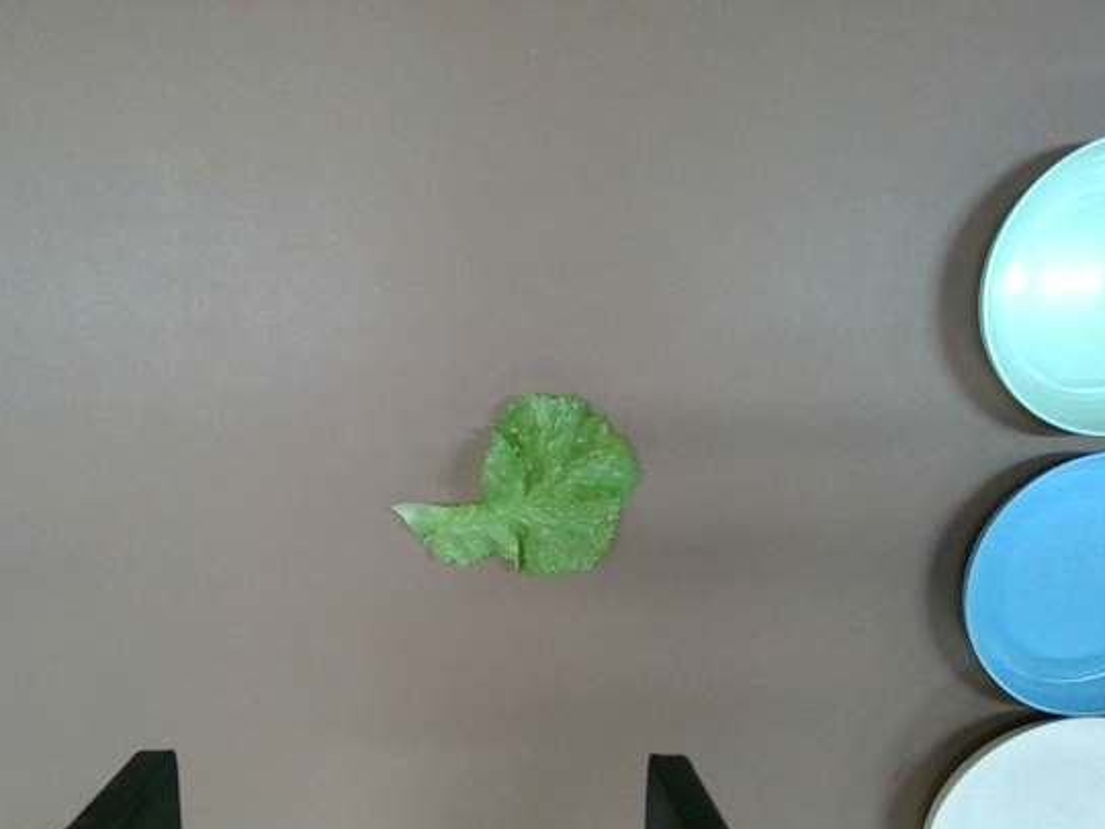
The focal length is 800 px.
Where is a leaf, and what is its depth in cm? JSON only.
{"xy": [563, 475], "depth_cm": 55.5}
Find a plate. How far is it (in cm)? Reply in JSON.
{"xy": [1044, 291], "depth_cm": 54.0}
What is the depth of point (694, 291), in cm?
54.4
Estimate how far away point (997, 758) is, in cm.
59.6
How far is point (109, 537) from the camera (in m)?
0.568
